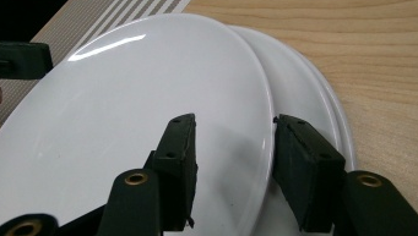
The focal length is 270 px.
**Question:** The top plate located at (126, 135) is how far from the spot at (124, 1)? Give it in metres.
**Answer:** Around 0.214 m, point to point.

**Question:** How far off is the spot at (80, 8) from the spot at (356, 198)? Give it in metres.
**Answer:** I get 0.447 m.

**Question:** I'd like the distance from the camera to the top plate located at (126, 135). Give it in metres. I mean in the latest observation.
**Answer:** Its depth is about 0.184 m.

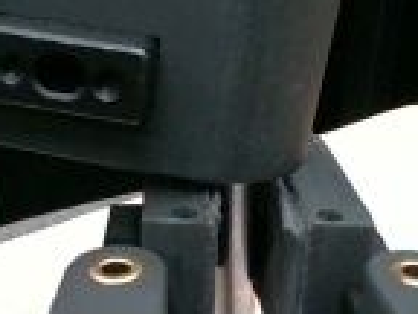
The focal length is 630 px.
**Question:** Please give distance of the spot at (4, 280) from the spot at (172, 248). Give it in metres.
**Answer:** That's roughly 0.328 m.

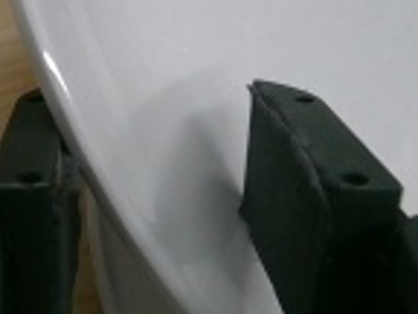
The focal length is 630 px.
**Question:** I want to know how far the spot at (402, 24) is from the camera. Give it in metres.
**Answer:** Estimated at 0.184 m.

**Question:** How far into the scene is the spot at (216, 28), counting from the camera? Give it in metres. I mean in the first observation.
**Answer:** Estimated at 0.164 m.

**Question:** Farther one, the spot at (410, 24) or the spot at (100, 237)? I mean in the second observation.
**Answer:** The farther one is the spot at (410, 24).

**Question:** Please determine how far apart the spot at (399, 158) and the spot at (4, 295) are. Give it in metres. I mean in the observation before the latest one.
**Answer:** ~0.335 m

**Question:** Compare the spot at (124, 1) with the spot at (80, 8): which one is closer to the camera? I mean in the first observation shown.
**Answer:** The spot at (124, 1) is nearer the lens.

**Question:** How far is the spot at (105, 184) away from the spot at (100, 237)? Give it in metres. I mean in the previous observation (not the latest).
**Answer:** Roughly 0.930 m in a straight line.

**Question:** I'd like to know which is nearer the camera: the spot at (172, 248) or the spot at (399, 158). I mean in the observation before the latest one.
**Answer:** The spot at (172, 248) is nearer.

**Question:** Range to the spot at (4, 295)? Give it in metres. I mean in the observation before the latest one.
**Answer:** Maybe 0.374 m.

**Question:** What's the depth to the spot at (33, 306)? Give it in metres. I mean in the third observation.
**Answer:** Roughly 0.075 m from the viewpoint.

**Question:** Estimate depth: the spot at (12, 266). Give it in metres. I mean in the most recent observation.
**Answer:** Estimated at 0.073 m.

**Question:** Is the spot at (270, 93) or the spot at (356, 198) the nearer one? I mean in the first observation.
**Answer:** The spot at (356, 198).

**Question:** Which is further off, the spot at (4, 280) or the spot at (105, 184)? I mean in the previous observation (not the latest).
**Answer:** The spot at (105, 184) is the more distant one.

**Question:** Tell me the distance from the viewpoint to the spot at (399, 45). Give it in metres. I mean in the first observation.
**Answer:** It's roughly 0.129 m from the lens.

